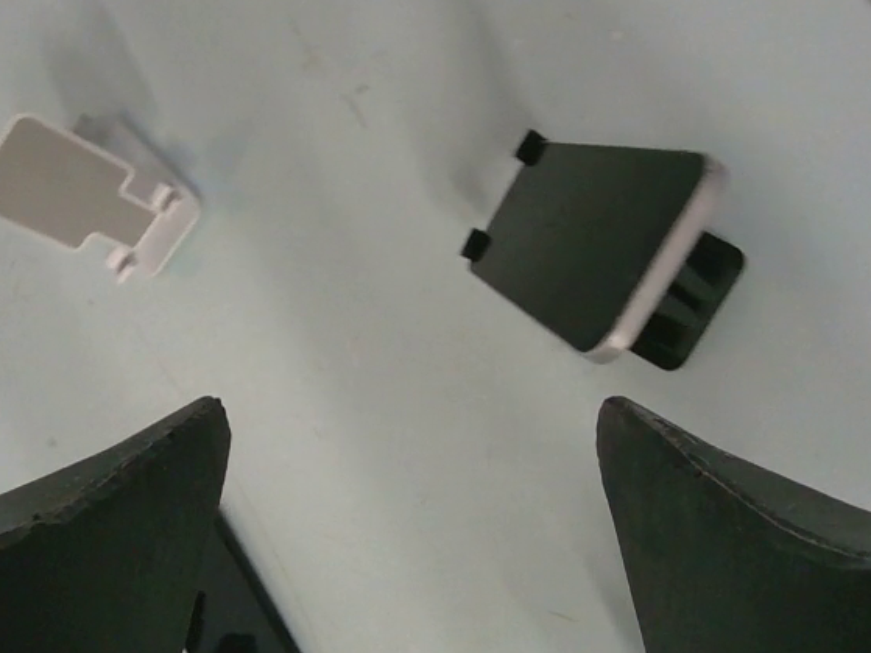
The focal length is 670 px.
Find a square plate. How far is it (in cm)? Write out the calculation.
Position in the image: (595, 242)
Opposite edges: (539, 322), (634, 148)
Size in pixels = sqrt((634 - 539)**2 + (322 - 148)**2) = 198 px
Physical size ~ 6.9 cm
Depth = focal length * physical size / size in pixels = 670 * 6.9 / 198 = 23.3 cm
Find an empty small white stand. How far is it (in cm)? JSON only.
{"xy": [81, 197], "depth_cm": 38.5}
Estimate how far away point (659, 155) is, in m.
0.217
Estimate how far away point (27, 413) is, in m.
0.482
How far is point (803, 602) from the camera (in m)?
0.070
